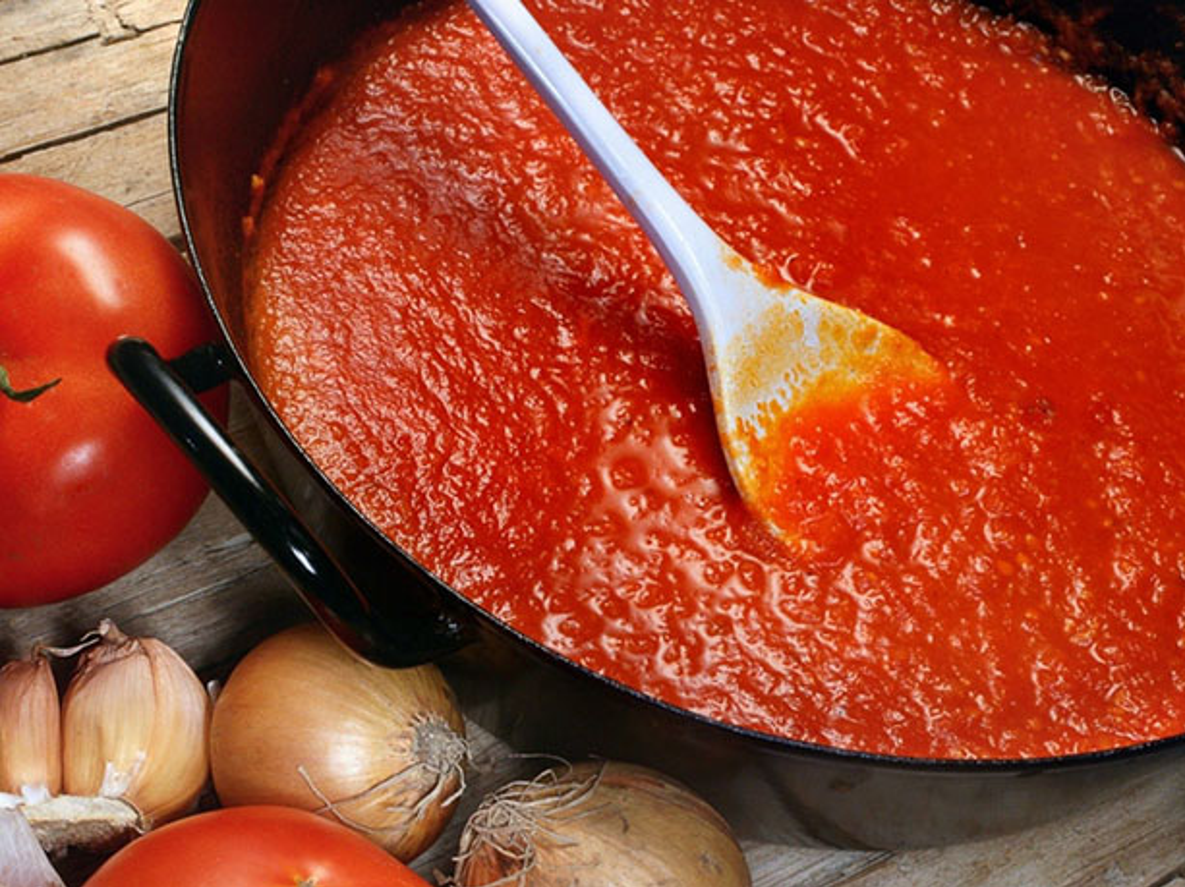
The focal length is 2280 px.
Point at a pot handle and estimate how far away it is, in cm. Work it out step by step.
Pixel: (271, 507)
Edges: (120, 341), (414, 661)
Size in pixels = √((414 − 120)² + (661 − 341)²) = 435 px
Physical size ≈ 8.9 cm
Distance = focal length × physical size / size in pixels = 2280 × 8.9 / 435 = 46.6 cm
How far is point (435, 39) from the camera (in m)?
0.612
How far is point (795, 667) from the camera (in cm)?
51.5
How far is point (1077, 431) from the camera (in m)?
0.553
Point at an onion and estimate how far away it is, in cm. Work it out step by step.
Pixel: (341, 739)
Edges: (219, 696), (461, 783)
Size in pixels = √((461 − 219)² + (783 − 696)²) = 257 px
Physical size ≈ 5.8 cm
Distance = focal length × physical size / size in pixels = 2280 × 5.8 / 257 = 51.5 cm
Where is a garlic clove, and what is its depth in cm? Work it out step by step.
Pixel: (136, 727)
Edges: (109, 621), (159, 822)
Size in pixels = √((159 − 109)² + (822 − 621)²) = 207 px
Physical size ≈ 4.6 cm
Distance = focal length × physical size / size in pixels = 2280 × 4.6 / 207 = 50.7 cm
